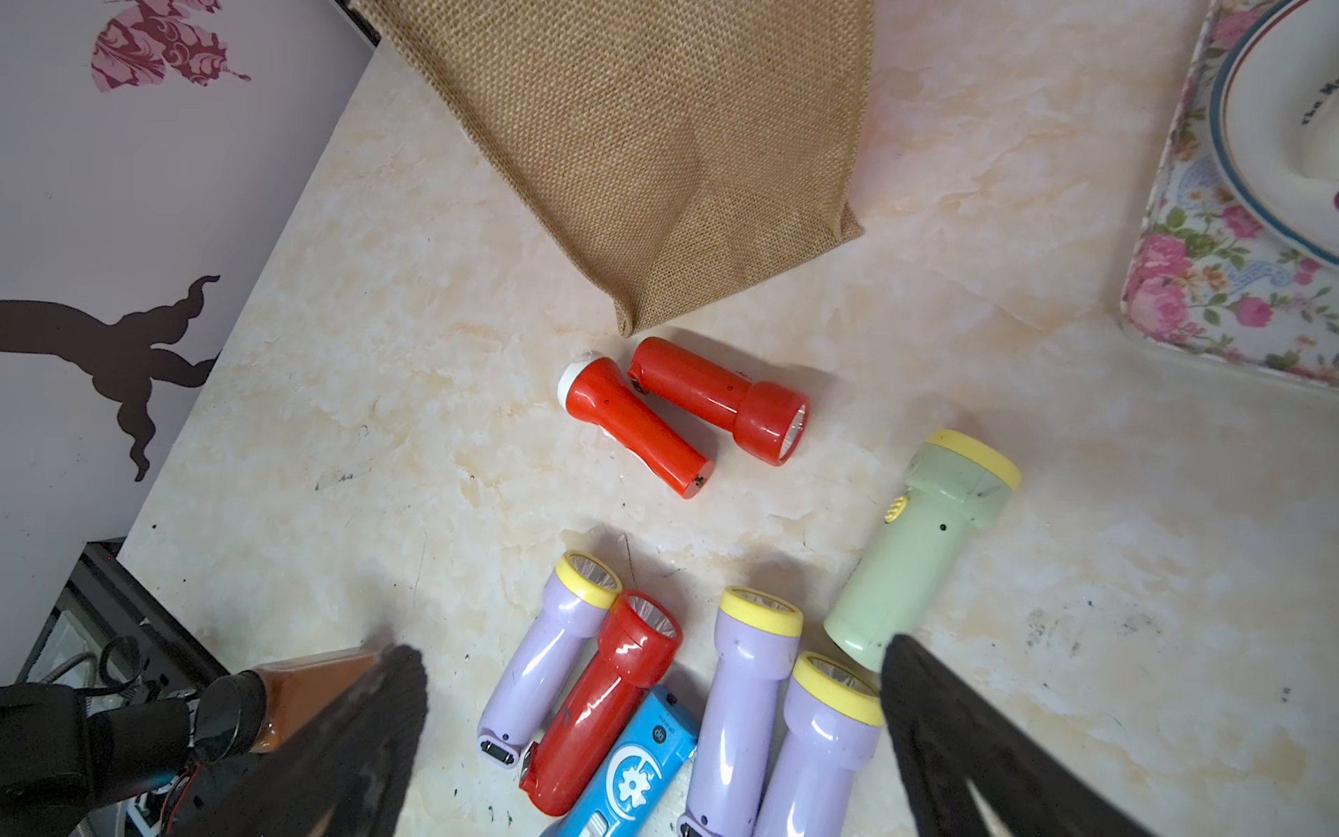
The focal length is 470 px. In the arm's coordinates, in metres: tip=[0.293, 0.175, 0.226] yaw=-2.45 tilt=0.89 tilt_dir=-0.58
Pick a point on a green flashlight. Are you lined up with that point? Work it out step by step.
Green flashlight: pixel (964, 480)
Spot straight below the gripper: (767, 628)
Offset right in the picture ≈ 0.103 m
Offset up in the picture ≈ 0.067 m
Picture right, in the arm's axes = (cos(yaw), sin(yaw)) = (cos(-2.45), sin(-2.45)) = (-0.770, -0.638)
Picture up, in the arm's axes = (-sin(yaw), cos(yaw)) = (0.638, -0.770)
Move = offset right · picture right + offset up · picture up = 0.103 · (-0.770, -0.638) + 0.067 · (0.638, -0.770) = (-0.037, -0.117) m
Target = tip + move = (0.293, 0.175) + (-0.037, -0.117) = (0.256, 0.058) m
Length of the move = √((-0.037)² + (-0.117)²) = 0.123 m
Lined up (within 0.02 m)? 0.123 ≥ 0.02, so no
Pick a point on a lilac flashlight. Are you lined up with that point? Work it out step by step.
Lilac flashlight: pixel (583, 588)
Spot straight below the gripper: (767, 628)
Offset right in the picture ≈ -0.109 m
Offset up in the picture ≈ 0.019 m
Picture right, in the arm's axes = (cos(yaw), sin(yaw)) = (cos(-2.45), sin(-2.45)) = (-0.770, -0.638)
Picture up, in the arm's axes = (-sin(yaw), cos(yaw)) = (0.638, -0.770)
Move = offset right · picture right + offset up · picture up = -0.109 · (-0.770, -0.638) + 0.019 · (0.638, -0.770) = (0.096, 0.055) m
Target = tip + move = (0.293, 0.175) + (0.096, 0.055) = (0.389, 0.230) m
Length of the move = √(0.096² + 0.055²) = 0.111 m
Lined up (within 0.02 m)? 0.111 ≥ 0.02, so no
